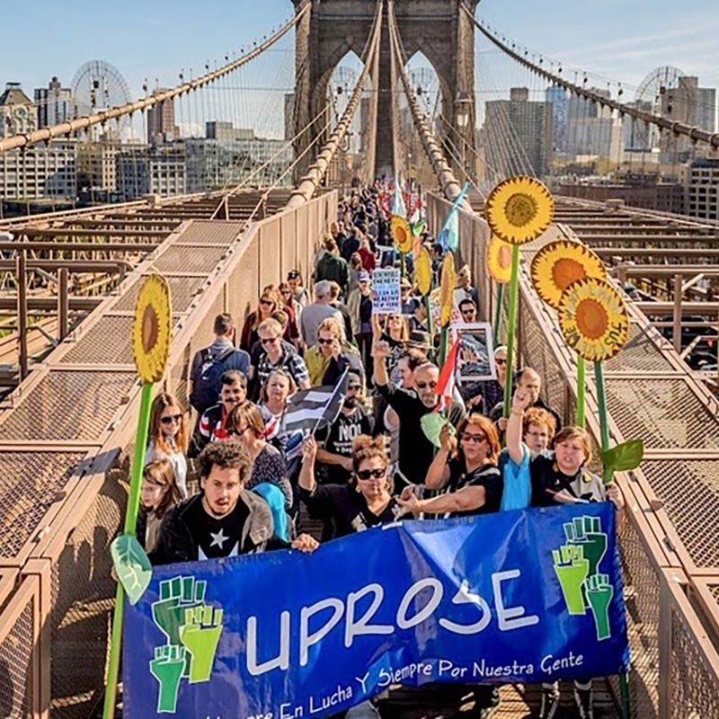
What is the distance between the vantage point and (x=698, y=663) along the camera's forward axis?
3672mm

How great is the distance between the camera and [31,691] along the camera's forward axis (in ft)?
12.8

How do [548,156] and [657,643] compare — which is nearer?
[657,643]

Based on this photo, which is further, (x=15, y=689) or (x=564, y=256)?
(x=564, y=256)

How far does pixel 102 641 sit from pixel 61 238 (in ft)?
30.1

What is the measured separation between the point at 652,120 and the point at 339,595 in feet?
58.9

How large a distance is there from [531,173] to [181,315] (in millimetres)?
22919

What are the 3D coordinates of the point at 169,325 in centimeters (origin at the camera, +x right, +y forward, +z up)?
(-62, 402, 11)

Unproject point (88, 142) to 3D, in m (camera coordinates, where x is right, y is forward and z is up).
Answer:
(-4.77, 21.62, 3.82)

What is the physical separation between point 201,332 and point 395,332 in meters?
1.25

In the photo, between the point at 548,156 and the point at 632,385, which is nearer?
the point at 632,385

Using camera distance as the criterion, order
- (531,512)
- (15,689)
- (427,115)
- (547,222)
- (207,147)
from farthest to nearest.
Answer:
1. (427,115)
2. (207,147)
3. (547,222)
4. (531,512)
5. (15,689)

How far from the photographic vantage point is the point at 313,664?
167 inches

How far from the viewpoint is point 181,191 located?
1567 inches

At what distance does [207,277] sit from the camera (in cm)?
890

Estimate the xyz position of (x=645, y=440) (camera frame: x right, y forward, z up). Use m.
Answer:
(1.30, 5.60, -0.37)

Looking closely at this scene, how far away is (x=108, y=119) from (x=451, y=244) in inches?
462

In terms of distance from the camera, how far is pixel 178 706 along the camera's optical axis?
13.3 feet

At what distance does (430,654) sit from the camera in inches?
174

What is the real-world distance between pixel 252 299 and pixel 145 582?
667 cm

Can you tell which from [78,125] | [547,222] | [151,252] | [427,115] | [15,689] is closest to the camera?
[15,689]

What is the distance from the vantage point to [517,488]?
4742mm

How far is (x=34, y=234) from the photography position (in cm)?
1259
